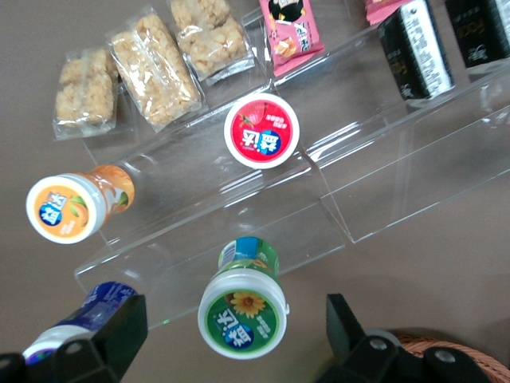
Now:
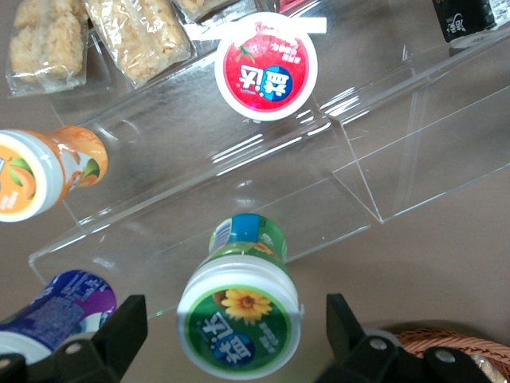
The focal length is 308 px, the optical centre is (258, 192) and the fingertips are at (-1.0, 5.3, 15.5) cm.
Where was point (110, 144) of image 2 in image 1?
[136, 179]
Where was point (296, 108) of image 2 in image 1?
[284, 159]
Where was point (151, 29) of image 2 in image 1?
[169, 85]
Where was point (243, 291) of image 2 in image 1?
[245, 293]
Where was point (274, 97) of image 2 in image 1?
[268, 152]
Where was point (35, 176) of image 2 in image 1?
[88, 209]
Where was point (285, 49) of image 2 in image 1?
[275, 118]
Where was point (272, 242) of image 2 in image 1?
[267, 259]
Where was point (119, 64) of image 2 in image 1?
[143, 112]
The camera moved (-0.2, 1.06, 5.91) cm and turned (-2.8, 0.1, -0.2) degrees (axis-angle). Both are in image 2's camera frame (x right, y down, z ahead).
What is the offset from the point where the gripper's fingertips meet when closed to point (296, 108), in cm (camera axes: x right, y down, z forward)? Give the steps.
Same point in image 1: (284, 159)
Lens distortion: small
Without the rotation = (284, 159) rotated by (2.8, -0.1, 0.2) degrees = (284, 144)
Disparity in y = 144 - 108 = 36 px
Pixels from centre = 144 - 192 = -48 px
Depth = (focal length * move down - pixels from centre * move ahead) / disparity = (308 * 1.06 - (-48) * 5.91) / 36 = (326.48 - (-283.68)) / 36 = 610.16 / 36 = 16.9 cm
Right of the camera = (x - centre x) * depth / focal length = (296 - 258) * 16.9 / 308 = 2.1 cm
Down from the camera = (y - centre y) * depth / focal length = (108 - 192) * 16.9 / 308 = -4.6 cm
Offset = (right, down, depth) - fingertips = (2.1, -4.6, 16.9) - (-1.0, 5.3, 15.5) = (3.1, -9.9, 1.4) cm
Would the fingertips close on that exact spot? no
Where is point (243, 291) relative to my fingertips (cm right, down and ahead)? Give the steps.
Same point in image 1: (245, 293)
Lens distortion: small
Without the rotation = (245, 293) rotated by (2.8, -0.1, 0.2) degrees = (244, 277)
Disparity in y = 277 - 291 = -14 px
Pixels from centre = 277 - 192 = 85 px
Depth = (focal length * move down - pixels from centre * move ahead) / disparity = (308 * 1.06 - 85 * 5.91) / (-14) = (326.48 - 502.35) / (-14) = -175.87 / (-14) = 12.6 cm
Right of the camera = (x - centre x) * depth / focal length = (243 - 258) * 12.6 / 308 = -0.6 cm
Down from the camera = (y - centre y) * depth / focal length = (291 - 192) * 12.6 / 308 = 4.0 cm
Offset = (right, down, depth) - fingertips = (-0.6, 4.0, 12.6) - (-1.0, 5.3, 15.5) = (0.4, -1.3, -2.9) cm
Would the fingertips close on that exact spot? maybe
